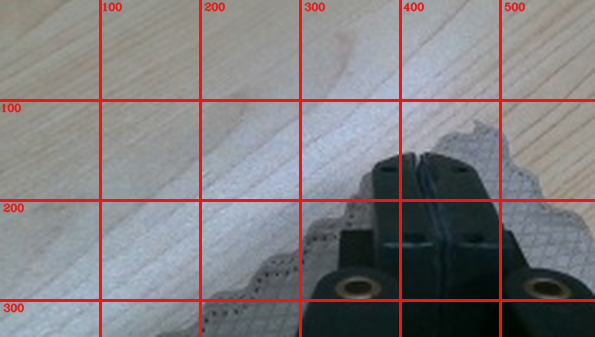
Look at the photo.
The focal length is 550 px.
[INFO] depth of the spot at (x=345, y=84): 14.6 cm
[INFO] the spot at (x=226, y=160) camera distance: 13.8 cm
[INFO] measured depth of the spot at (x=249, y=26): 15.4 cm
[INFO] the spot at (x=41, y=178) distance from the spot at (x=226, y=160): 4.2 cm
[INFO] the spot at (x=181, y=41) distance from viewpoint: 15.1 cm
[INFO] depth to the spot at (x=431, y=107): 14.4 cm
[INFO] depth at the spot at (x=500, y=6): 15.8 cm
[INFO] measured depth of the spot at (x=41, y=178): 13.6 cm
